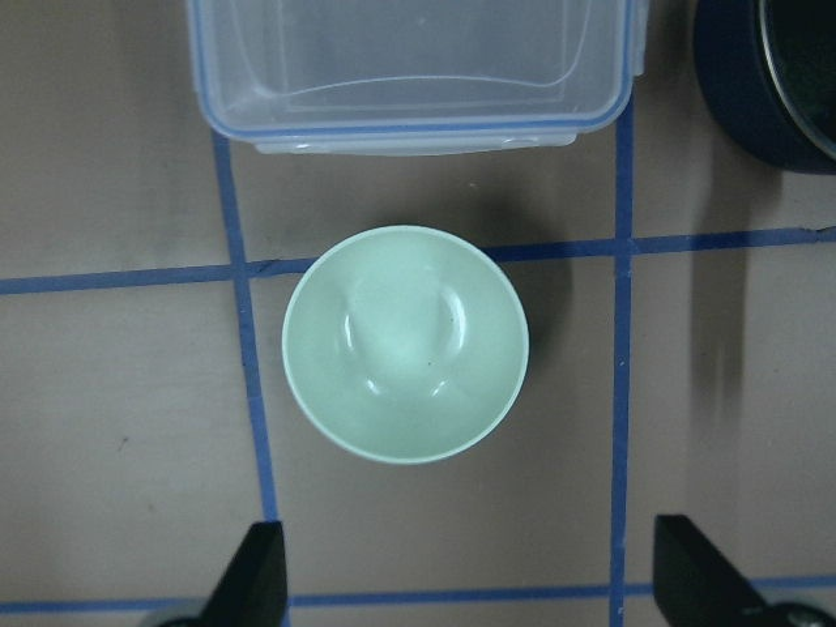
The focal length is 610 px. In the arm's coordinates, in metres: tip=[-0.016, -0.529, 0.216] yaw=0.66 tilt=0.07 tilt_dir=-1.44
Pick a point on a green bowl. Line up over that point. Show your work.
Green bowl: pixel (405, 333)
Spot straight below the gripper: (455, 348)
Gap right in the picture ≈ -0.032 m
Gap up in the picture ≈ 0.010 m
Picture right, in the arm's axes = (cos(yaw), sin(yaw)) = (cos(0.66), sin(0.66)) = (0.790, 0.613)
Picture up, in the arm's axes = (-sin(yaw), cos(yaw)) = (-0.613, 0.790)
Move = gap right × picture right + gap up × picture up = -0.032 × (0.790, 0.613) + 0.010 × (-0.613, 0.790) = (-0.031, -0.012) m
New position = tip + move = (-0.016, -0.529) + (-0.031, -0.012) = (-0.047, -0.541) m
Length of the move = √((-0.031)² + (-0.012)²) = 0.033 m
Lined up already (within 0.02 m)? 0.033 ≥ 0.02, so no
